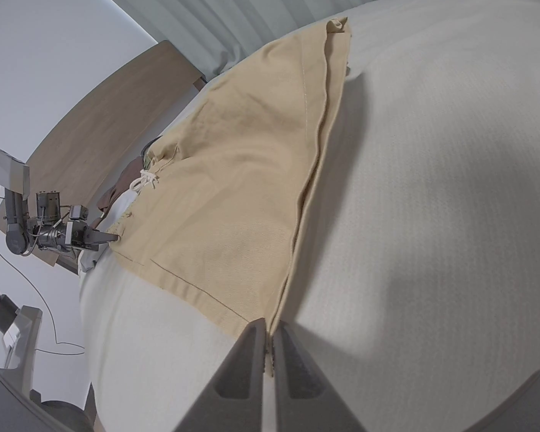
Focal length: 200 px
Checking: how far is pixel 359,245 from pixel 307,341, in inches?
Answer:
I'd say 1.9 in.
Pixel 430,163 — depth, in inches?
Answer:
Depth: 3.3 in.
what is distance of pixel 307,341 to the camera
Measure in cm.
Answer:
Pixel 307,341 sits about 7.8 cm away.
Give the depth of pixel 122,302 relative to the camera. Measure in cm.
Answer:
Looks like 20.3 cm.
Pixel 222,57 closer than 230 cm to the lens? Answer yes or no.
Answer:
yes
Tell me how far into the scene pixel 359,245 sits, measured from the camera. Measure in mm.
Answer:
Roughly 88 mm from the viewpoint.
